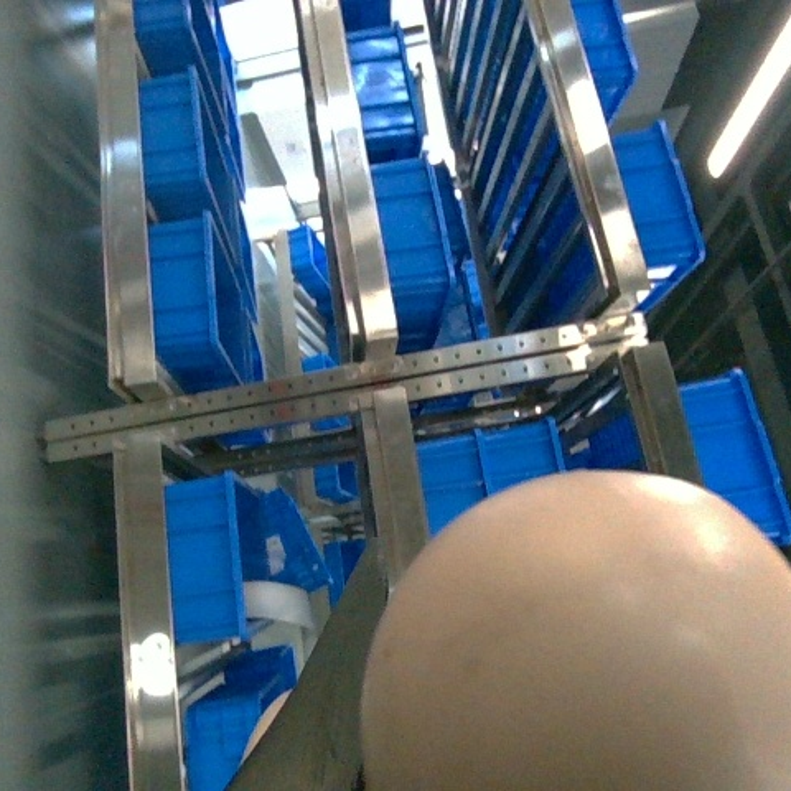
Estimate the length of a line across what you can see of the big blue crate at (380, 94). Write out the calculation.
Physical size ≈ 15.0 cm
Edges: (358, 99), (416, 88)
Apparent size = sqrt((416 - 358)^2 + (99 - 88)^2) = 59 px
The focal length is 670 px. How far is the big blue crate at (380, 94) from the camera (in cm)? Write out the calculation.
Depth = focal length * physical size / apparent size = 670 * 15.0 / 59 = 170.3 cm
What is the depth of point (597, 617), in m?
0.069
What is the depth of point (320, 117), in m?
1.611
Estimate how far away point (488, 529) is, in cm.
8.0
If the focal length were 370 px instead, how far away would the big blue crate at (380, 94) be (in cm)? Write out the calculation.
Depth = focal length * physical size / apparent size = 370 * 15.0 / 59 = 94.1 cm
